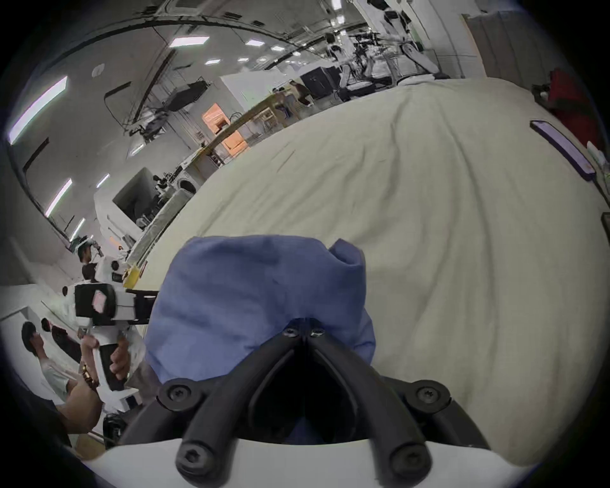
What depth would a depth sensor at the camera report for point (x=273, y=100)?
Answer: ~140.9 centimetres
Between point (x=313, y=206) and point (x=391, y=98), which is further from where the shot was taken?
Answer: point (x=391, y=98)
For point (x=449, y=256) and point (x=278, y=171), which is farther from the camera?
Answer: point (x=278, y=171)
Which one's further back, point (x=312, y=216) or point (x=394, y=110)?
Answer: point (x=394, y=110)
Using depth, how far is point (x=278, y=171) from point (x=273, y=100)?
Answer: ~165.8 centimetres
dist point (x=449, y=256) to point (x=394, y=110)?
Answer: ~42.3 centimetres
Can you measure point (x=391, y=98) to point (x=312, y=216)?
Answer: ~56.9 centimetres
